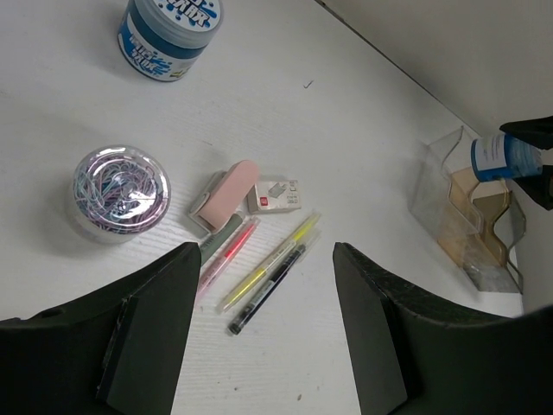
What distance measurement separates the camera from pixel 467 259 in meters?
0.519

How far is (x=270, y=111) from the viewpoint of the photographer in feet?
1.213

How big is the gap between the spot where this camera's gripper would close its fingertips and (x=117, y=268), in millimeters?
150

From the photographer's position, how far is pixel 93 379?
0.217 ft

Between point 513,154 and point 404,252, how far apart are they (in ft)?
0.610

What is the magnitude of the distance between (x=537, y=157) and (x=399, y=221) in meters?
0.189

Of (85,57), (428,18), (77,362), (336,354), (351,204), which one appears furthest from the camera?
(428,18)

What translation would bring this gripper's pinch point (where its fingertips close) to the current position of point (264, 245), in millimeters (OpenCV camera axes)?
(-8, 15, 179)

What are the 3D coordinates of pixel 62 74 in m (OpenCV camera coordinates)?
(-0.162, -0.103, 0.251)

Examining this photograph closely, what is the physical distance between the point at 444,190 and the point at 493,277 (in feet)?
0.598

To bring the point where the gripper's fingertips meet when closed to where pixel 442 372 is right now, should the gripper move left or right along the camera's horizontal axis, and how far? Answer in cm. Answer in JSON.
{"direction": "right", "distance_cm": 3.4}

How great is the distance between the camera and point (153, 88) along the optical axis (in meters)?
0.292

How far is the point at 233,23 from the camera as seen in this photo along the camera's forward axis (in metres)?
0.364

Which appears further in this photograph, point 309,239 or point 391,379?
point 309,239

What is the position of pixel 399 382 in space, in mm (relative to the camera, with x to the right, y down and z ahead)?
(26, 36, 71)

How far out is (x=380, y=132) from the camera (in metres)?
0.492

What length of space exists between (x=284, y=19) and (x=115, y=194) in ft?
1.069

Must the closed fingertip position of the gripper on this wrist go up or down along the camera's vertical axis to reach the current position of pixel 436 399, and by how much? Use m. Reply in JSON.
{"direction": "down", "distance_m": 0.018}

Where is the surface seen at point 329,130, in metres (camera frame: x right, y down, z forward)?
(0.064, -0.102, 0.423)

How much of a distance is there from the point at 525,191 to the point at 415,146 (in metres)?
0.166

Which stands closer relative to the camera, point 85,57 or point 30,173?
point 30,173

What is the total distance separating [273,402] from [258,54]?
13.99 inches

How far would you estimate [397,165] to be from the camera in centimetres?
50.1

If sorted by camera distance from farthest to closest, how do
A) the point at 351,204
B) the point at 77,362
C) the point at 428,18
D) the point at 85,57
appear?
1. the point at 428,18
2. the point at 351,204
3. the point at 85,57
4. the point at 77,362

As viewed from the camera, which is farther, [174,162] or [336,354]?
[336,354]

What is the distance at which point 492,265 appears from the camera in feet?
1.650

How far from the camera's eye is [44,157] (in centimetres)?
23.3
